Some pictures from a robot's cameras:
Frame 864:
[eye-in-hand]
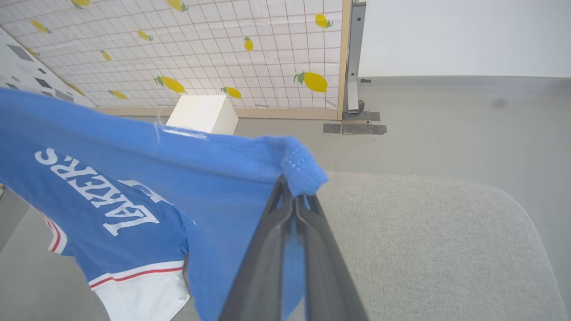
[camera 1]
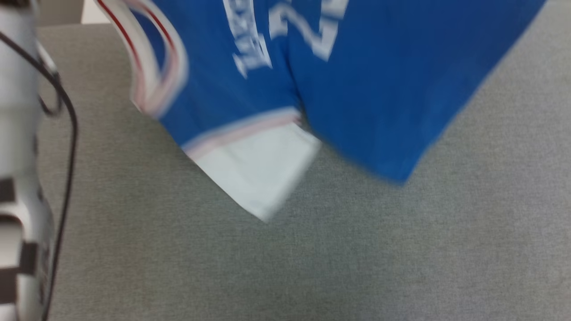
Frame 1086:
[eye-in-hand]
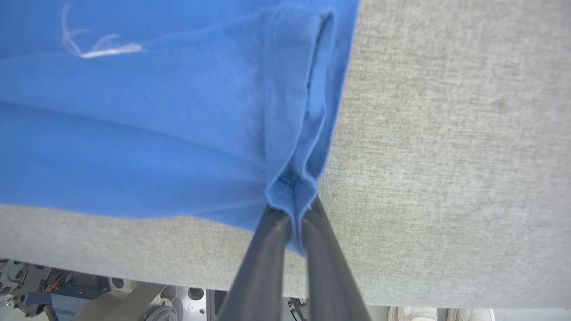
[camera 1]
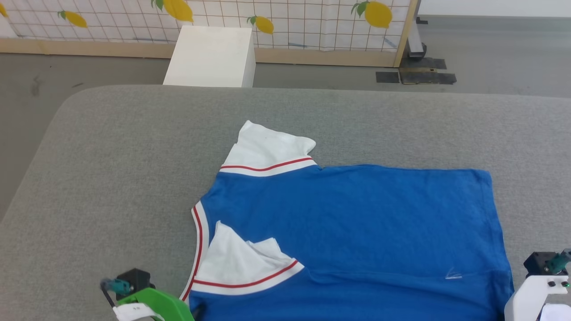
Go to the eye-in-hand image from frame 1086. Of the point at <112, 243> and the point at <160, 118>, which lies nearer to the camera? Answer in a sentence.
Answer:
The point at <112, 243> and the point at <160, 118> differ in depth, and the closer of them is the point at <160, 118>.
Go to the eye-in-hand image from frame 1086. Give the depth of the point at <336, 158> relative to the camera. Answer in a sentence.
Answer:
The depth of the point at <336, 158> is 91 mm.
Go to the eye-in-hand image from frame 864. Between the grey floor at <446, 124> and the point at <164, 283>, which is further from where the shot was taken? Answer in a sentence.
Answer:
Of the point at <164, 283> and the grey floor at <446, 124>, the one sitting further away is the grey floor at <446, 124>.
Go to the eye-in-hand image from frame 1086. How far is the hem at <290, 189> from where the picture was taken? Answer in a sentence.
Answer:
The depth at the hem at <290, 189> is 90 mm.
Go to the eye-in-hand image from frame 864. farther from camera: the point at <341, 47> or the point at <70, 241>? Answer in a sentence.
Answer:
Depth comparison of the point at <341, 47> and the point at <70, 241>: the farther is the point at <341, 47>.
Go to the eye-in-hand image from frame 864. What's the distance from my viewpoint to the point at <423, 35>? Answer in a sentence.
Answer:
The estimated depth of the point at <423, 35> from the camera is 752 mm.
